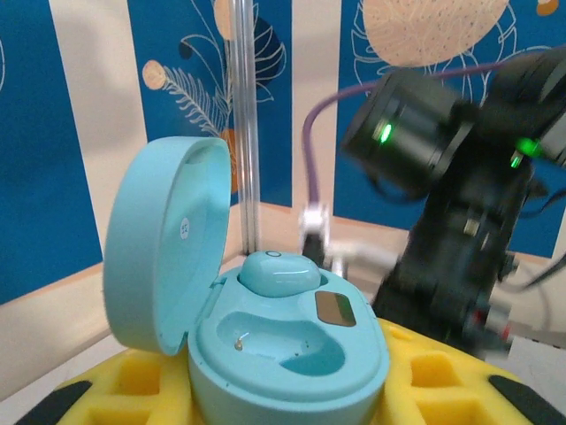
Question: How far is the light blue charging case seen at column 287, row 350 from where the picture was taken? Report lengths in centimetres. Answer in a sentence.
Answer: The light blue charging case seen at column 287, row 350 lies at roughly 6.4 centimetres from the camera.

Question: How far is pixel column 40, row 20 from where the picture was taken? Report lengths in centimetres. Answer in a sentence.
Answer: Pixel column 40, row 20 lies at roughly 46.9 centimetres from the camera.

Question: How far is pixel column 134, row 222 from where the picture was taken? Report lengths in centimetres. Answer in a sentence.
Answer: Pixel column 134, row 222 lies at roughly 4.8 centimetres from the camera.

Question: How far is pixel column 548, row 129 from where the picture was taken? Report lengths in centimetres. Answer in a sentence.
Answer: Pixel column 548, row 129 lies at roughly 18.5 centimetres from the camera.

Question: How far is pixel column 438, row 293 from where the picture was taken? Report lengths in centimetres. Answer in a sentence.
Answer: Pixel column 438, row 293 lies at roughly 17.6 centimetres from the camera.

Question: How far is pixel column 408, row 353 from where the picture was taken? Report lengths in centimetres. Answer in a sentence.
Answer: Pixel column 408, row 353 lies at roughly 6.7 centimetres from the camera.

